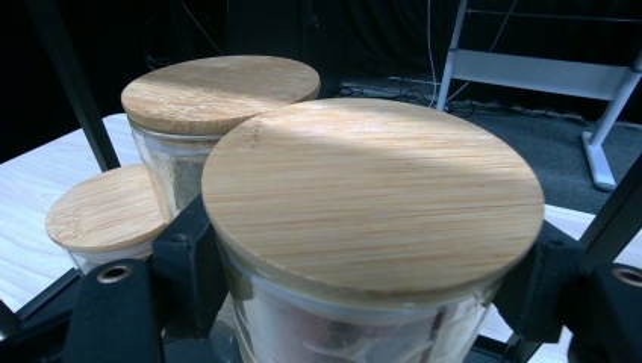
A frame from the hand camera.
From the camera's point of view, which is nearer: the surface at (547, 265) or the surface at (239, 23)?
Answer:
the surface at (547, 265)
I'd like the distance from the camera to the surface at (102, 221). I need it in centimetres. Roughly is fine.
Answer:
around 15 cm
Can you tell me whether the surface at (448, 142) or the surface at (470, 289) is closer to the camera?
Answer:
the surface at (470, 289)
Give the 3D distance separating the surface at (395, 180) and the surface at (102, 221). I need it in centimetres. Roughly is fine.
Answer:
around 14 cm
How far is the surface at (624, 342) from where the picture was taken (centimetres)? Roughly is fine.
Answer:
around 5 cm
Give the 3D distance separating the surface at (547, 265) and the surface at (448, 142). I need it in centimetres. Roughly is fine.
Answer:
around 4 cm
